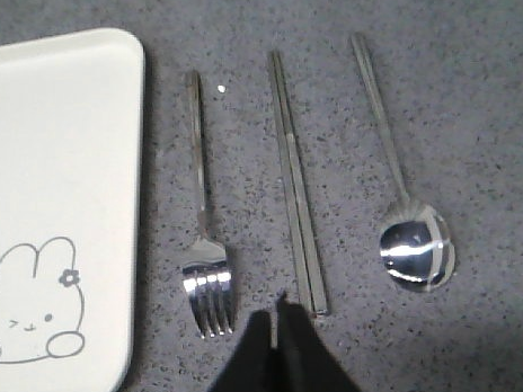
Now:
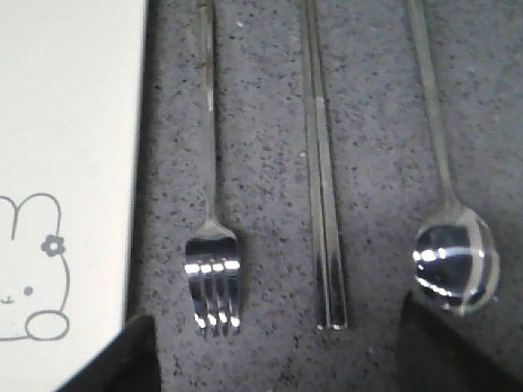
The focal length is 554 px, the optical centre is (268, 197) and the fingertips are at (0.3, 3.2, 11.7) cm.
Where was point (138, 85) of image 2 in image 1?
[137, 143]
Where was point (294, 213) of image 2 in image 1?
[276, 227]
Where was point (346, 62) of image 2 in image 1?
[310, 106]
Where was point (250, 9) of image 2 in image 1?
[229, 76]
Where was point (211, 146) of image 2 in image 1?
[201, 183]
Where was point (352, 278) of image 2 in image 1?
[329, 273]
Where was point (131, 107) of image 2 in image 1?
[132, 161]
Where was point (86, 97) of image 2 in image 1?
[94, 158]
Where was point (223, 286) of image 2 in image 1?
[217, 294]
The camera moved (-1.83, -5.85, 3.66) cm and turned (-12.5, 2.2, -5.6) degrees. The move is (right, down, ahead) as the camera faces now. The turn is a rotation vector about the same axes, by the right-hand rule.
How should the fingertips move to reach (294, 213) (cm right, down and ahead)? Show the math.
Same point in image 1: (276, 227)
Lens distortion: small
Corrected for the turn = (276, 227) rotated by (12.5, -2.2, 5.6) degrees = (258, 105)
Parallax in y = 105 - 213 = -108 px
Pixels from centre = 105 - 197 = -92 px
Depth = (focal length · move down - pixels from centre · move ahead) / parallax = (554 · (-5.85) - (-92) · 3.66) / (-108) = (-3240.9 - (-336.72)) / (-108) = -2904.18 / (-108) = 26.9 cm
Right of the camera = (x - centre x) · depth / focal length = (294 - 268) · 26.9 / 554 = 1.3 cm
Down from the camera = (y - centre y) · depth / focal length = (213 - 197) · 26.9 / 554 = 0.8 cm
From the fingertips = (right, down, depth) - fingertips = (1.3, 0.8, 26.9) - (0.3, 3.2, 11.7) = (1.0, -2.4, 15.2) cm
Would closing now pinch that exact spot? no
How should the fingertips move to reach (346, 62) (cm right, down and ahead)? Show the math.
Same point in image 1: (310, 106)
Lens distortion: small
Corrected for the turn = (310, 106) rotated by (12.5, -2.2, 5.6) degrees = (306, -20)
Parallax in y = -20 - 62 = -82 px
Pixels from centre = -20 - 197 = -217 px
Depth = (focal length · move down - pixels from centre · move ahead) / parallax = (554 · (-5.85) - (-217) · 3.66) / (-82) = (-3240.9 - (-794.22)) / (-82) = -2446.68 / (-82) = 29.8 cm
Right of the camera = (x - centre x) · depth / focal length = (346 - 268) · 29.8 / 554 = 4.2 cm
Down from the camera = (y - centre y) · depth / focal length = (62 - 197) · 29.8 / 554 = -7.3 cm
From the fingertips = (right, down, depth) - fingertips = (4.2, -7.3, 29.8) - (0.3, 3.2, 11.7) = (3.9, -10.5, 18.1) cm
Would closing now pinch that exact spot? no
